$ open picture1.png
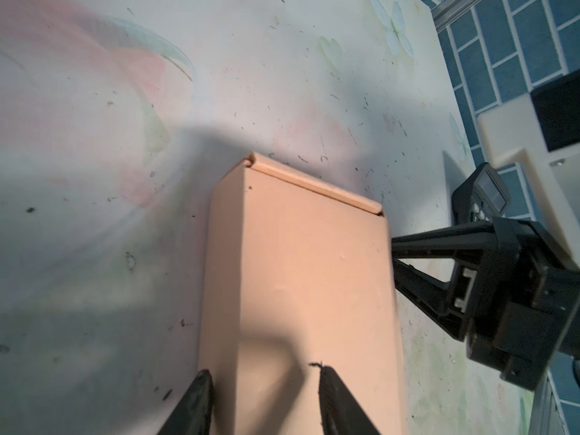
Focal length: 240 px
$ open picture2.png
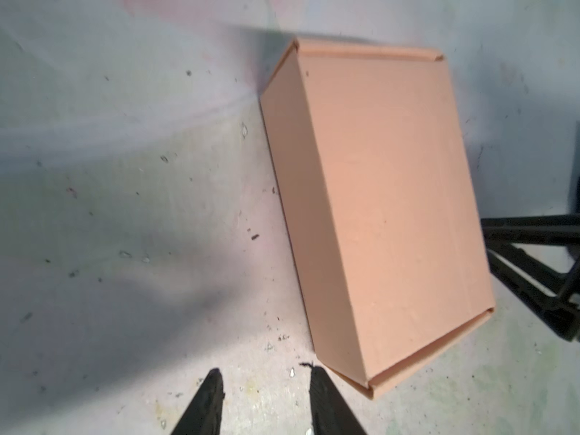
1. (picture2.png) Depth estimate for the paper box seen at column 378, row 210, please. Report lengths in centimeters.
Estimated at 12.5 centimetres.
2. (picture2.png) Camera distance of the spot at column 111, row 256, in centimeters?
About 10.5 centimetres from the camera.
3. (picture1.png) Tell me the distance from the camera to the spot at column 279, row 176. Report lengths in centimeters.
11.9 centimetres.
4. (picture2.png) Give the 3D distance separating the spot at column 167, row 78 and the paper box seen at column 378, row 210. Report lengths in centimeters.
It comes to 12.6 centimetres.
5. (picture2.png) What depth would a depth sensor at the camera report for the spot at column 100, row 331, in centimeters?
The spot at column 100, row 331 sits about 9.9 centimetres away.
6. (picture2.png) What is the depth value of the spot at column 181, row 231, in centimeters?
Around 12.1 centimetres.
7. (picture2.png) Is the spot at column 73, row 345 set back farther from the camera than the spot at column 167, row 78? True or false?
false
